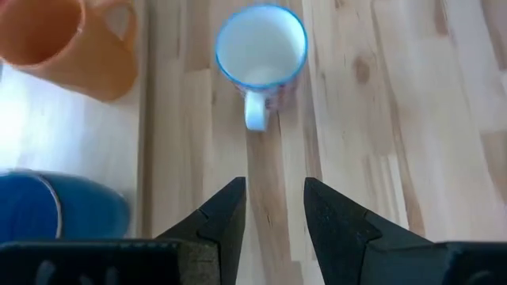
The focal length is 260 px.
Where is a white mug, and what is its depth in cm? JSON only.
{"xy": [261, 51], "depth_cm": 26.3}
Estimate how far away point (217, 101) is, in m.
0.338
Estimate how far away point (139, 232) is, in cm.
27.7
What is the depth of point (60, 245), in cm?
3.5
